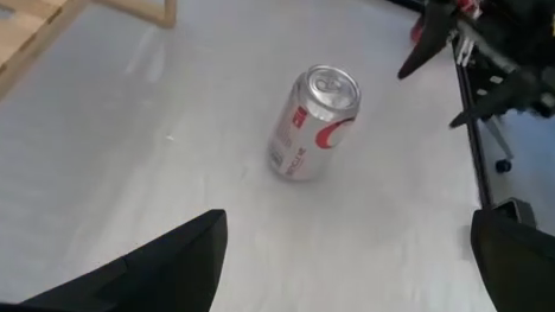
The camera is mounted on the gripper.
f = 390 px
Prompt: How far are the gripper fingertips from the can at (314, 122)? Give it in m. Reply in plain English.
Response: approx 0.239 m

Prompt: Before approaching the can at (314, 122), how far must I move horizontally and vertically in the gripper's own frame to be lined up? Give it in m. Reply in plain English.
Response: You'd move 0.008 m to the left and 0.033 m down.

